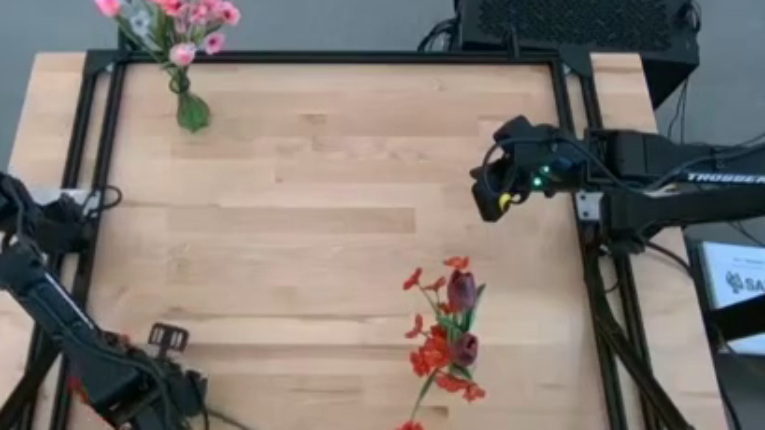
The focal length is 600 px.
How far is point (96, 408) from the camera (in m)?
0.69
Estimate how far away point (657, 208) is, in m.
0.88
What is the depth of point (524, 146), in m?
0.76
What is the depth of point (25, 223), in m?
0.65
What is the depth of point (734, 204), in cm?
80.2
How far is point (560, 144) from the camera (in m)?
0.73
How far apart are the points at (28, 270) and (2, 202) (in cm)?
8.4
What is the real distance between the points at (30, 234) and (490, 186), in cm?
58.0
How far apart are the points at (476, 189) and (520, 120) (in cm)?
12.0
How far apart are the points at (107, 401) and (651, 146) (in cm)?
72.0
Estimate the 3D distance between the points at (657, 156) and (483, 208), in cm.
22.7
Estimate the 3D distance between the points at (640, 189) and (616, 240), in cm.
20.2
